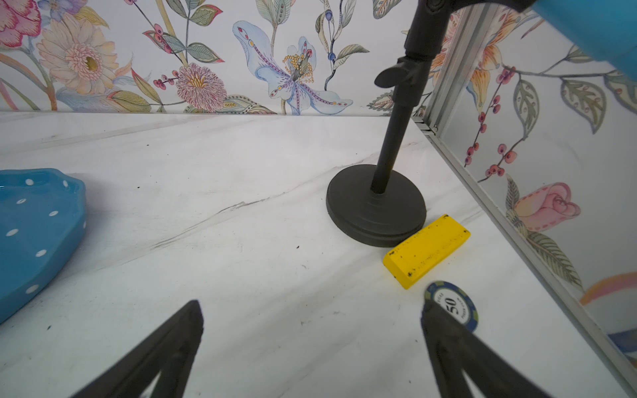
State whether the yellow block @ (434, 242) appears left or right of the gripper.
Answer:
right
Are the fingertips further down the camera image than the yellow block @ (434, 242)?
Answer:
yes
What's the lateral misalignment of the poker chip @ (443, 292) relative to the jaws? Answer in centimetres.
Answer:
right 11.3 centimetres
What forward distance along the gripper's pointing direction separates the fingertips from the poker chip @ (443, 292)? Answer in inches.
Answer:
2.9 inches
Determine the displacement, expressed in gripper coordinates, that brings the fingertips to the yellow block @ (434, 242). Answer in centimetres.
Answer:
right 11.6 centimetres; down 4.8 centimetres; forward 10.7 centimetres
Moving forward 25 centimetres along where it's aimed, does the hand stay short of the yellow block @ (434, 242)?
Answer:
no
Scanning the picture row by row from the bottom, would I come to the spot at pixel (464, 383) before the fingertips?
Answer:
yes
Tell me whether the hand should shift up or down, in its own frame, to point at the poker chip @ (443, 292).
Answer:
down
